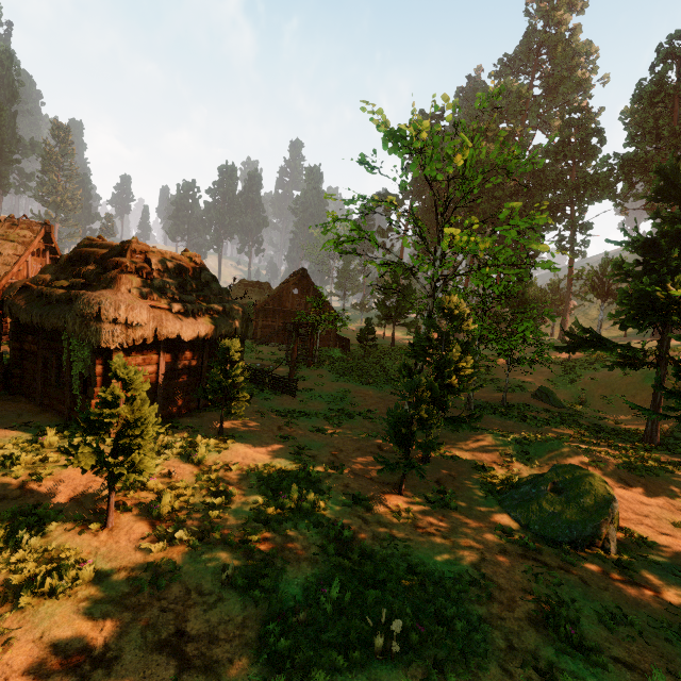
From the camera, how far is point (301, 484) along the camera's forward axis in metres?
9.90

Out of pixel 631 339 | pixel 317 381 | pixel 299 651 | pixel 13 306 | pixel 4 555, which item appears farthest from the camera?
pixel 631 339

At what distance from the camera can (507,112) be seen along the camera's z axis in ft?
191

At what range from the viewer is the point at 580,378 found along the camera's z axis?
26.3m

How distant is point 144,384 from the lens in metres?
7.33

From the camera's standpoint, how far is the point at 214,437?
39.5ft

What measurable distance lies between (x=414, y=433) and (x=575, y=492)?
4.67 m

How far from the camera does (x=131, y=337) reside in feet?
35.7

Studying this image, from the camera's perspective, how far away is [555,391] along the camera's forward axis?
2623cm

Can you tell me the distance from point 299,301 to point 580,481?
1161 inches

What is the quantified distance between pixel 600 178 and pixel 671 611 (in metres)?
43.8

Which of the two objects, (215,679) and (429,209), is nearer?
(215,679)

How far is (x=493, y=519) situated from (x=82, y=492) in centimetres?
1067

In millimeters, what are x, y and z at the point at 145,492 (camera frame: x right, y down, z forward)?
(-4982, 3869, 8688)

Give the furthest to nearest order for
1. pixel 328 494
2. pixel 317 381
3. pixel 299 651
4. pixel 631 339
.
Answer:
pixel 631 339
pixel 317 381
pixel 328 494
pixel 299 651

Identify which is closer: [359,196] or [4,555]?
[4,555]

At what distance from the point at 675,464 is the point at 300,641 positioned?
53.1 feet

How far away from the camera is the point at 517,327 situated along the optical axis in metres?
20.4

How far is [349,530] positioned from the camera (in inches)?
318

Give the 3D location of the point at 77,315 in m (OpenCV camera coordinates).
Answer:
(-8.13, -0.77, 10.51)

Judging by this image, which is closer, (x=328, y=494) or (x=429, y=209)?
(x=328, y=494)

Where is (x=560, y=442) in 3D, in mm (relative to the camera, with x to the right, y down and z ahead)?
(8651, 4001, 13406)

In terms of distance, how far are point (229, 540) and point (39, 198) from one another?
9967 centimetres
